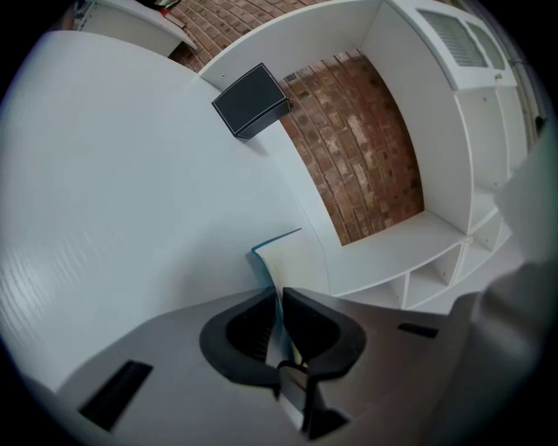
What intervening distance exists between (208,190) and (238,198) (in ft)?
0.144

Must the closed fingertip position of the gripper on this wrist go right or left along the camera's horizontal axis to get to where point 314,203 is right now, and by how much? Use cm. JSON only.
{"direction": "right", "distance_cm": 12.8}

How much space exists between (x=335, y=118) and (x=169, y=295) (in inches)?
24.64

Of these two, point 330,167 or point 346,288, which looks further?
point 330,167

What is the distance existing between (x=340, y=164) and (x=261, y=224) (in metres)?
0.458

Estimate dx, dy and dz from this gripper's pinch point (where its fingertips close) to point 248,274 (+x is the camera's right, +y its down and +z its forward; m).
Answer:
(-0.038, 0.000, 0.016)

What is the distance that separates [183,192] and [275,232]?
5.79 inches

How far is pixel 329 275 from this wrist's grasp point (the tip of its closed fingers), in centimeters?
40.3

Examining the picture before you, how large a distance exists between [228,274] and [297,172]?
0.424 metres

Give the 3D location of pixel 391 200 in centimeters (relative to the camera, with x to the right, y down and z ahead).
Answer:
(50.9, -9.5, 48.0)

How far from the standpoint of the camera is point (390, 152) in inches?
15.77

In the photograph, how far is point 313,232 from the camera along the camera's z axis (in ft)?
1.650

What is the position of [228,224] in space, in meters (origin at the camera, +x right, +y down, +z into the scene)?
(-0.051, 0.002, 0.130)

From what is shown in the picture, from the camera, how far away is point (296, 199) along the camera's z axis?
1.490ft

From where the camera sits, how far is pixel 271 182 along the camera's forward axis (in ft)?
0.960

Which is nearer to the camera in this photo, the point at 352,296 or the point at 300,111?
the point at 300,111

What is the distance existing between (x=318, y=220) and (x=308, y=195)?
11.2 centimetres

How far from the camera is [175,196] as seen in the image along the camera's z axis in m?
0.088

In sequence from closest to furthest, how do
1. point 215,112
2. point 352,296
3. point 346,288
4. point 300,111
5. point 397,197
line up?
point 215,112
point 346,288
point 300,111
point 397,197
point 352,296

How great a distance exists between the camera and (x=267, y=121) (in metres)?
0.227

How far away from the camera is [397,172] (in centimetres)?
42.6

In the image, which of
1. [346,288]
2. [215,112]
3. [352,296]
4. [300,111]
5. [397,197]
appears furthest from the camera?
[352,296]

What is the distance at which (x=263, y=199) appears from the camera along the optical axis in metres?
0.223

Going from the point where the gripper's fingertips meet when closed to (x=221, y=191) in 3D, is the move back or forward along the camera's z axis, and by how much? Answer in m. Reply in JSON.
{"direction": "forward", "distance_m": 0.028}

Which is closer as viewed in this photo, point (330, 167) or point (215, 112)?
point (215, 112)

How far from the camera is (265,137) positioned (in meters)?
0.408

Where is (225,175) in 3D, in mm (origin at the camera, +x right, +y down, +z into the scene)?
(-67, -59, 154)
